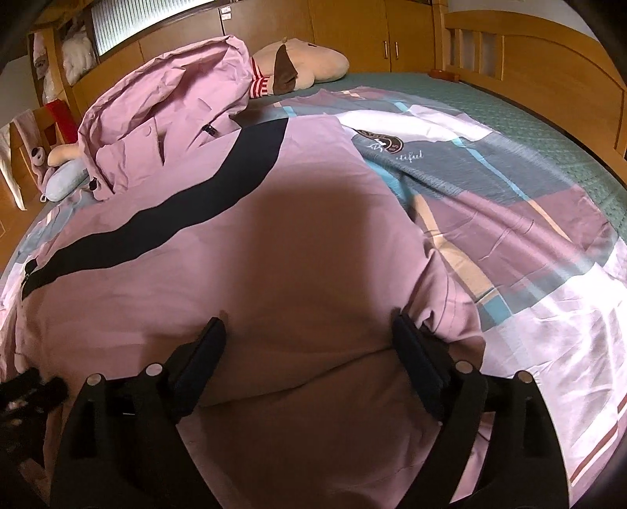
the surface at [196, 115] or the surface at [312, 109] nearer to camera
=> That's the surface at [196, 115].
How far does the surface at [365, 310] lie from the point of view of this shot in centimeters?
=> Approximately 10.2 cm.
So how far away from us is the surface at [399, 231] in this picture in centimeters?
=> Somewhere near 11.8 cm.
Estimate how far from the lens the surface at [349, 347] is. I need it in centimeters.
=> 9.6 cm.
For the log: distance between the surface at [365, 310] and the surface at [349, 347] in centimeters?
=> Somewhere around 1.8 cm.
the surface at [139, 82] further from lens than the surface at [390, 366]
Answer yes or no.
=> yes
